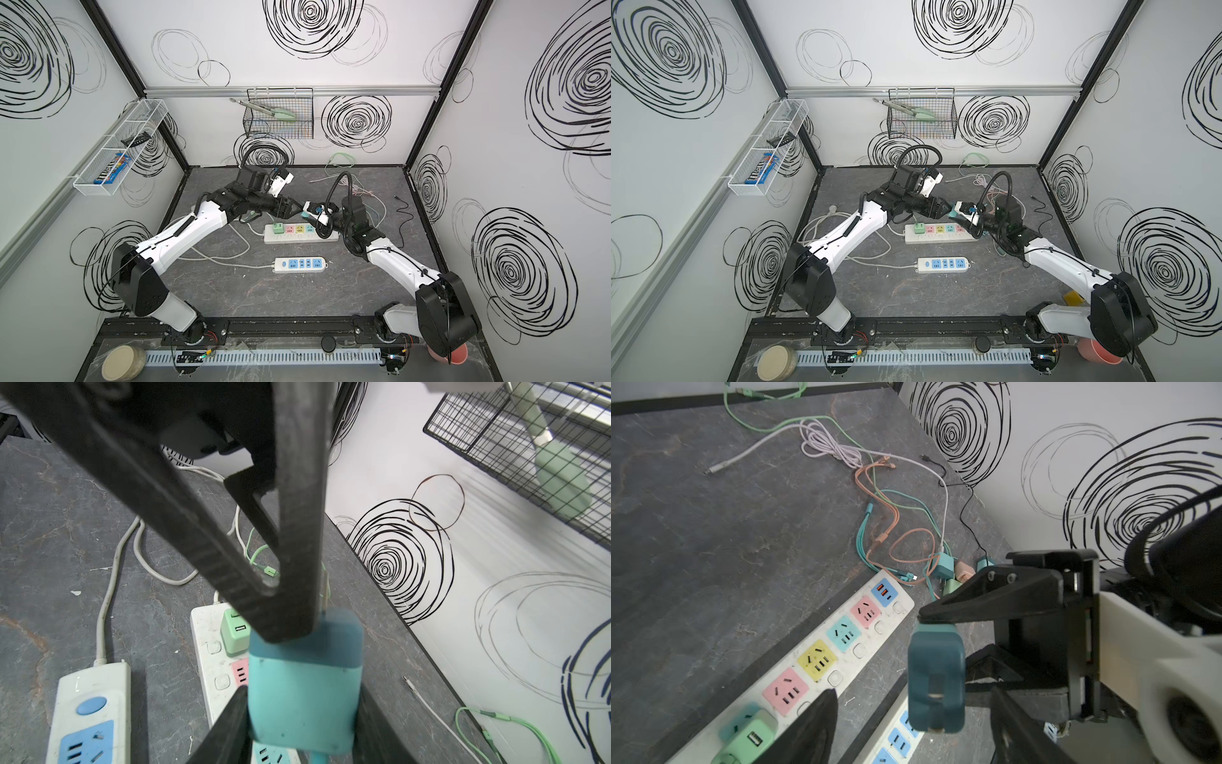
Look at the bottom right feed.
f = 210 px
Input: Work out how much the end effector should move sideways and vertically to point at the teal rounded-block plug @ (936, 672). Give it in m. Number only. Use signs: + is left and down.
Output: [-0.011, -0.008]
Input: From the fingertips, how far forward (along the gripper axis) is the teal rounded-block plug @ (936, 672)? Give it in m. Number only.
Output: 0.007
